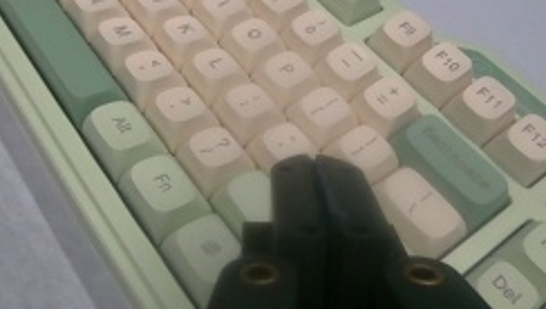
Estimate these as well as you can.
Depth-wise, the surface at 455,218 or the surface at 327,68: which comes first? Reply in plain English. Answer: The surface at 455,218 is nearer.
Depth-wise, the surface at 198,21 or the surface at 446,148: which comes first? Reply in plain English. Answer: The surface at 446,148 is nearer.
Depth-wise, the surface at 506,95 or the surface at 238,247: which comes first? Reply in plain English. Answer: The surface at 238,247 is nearer.
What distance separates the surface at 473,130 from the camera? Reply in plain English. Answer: 16 centimeters.
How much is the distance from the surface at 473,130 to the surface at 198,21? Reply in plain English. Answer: My estimate is 10 centimeters.
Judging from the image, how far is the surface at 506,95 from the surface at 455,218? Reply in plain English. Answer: About 5 centimeters.
